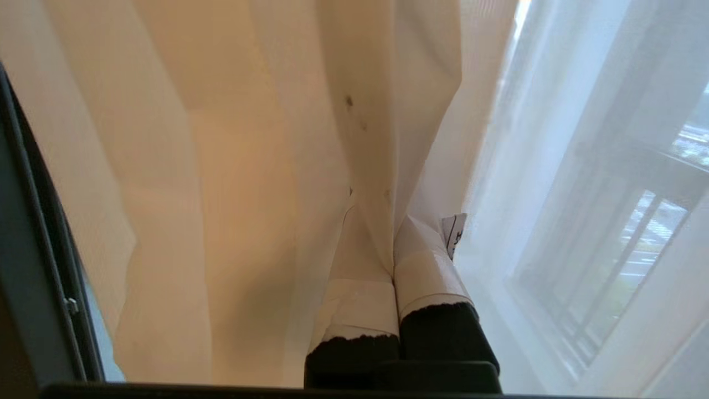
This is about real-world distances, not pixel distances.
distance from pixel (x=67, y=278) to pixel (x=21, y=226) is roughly 0.092 m
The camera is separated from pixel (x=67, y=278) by 0.438 m.
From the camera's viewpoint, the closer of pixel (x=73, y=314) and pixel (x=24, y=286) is pixel (x=24, y=286).
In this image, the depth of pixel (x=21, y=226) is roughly 0.376 m.
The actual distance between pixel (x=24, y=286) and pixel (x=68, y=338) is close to 0.115 m.
